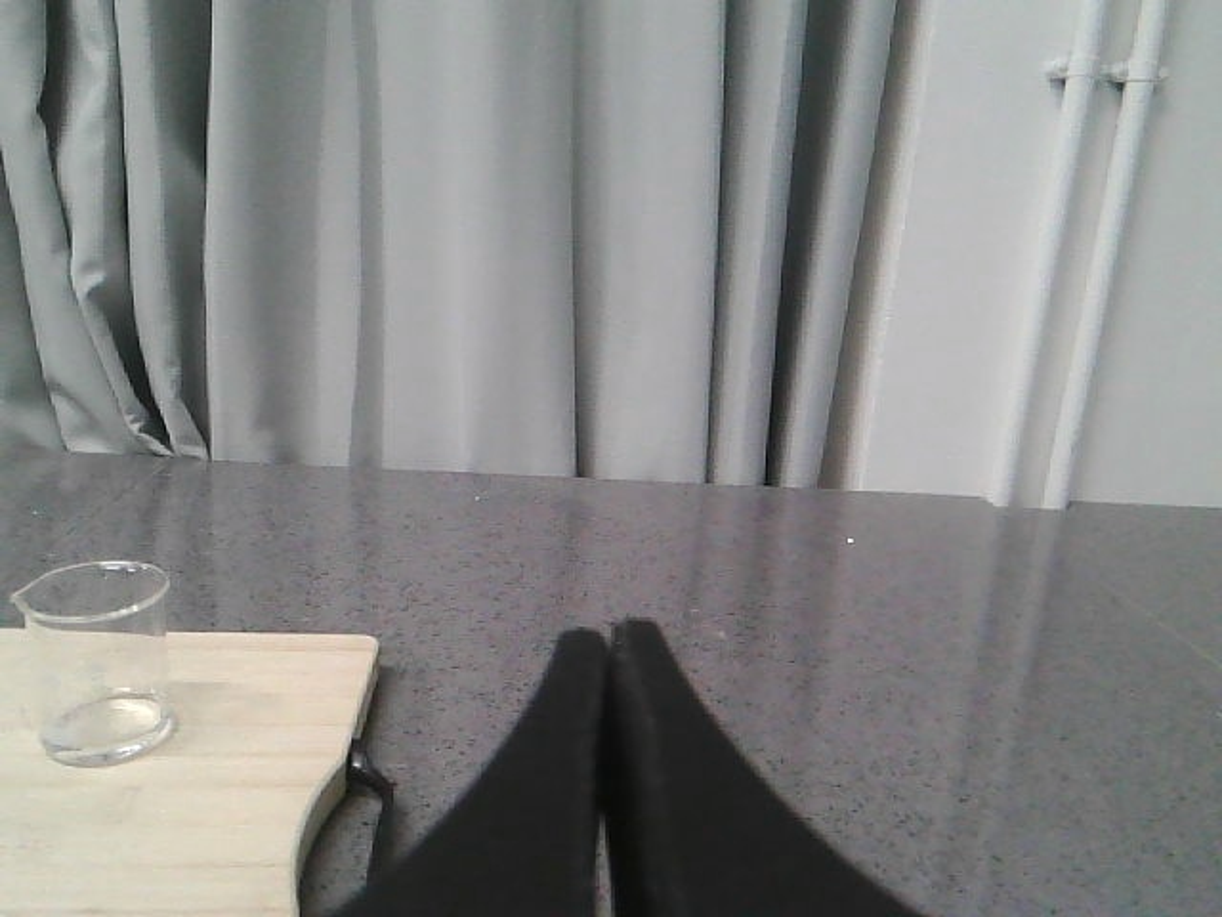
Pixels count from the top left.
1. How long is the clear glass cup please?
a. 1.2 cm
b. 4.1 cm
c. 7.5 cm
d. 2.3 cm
c
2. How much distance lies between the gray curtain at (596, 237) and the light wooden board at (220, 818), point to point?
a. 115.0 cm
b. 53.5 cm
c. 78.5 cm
b
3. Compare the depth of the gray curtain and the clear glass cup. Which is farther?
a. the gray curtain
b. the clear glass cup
a
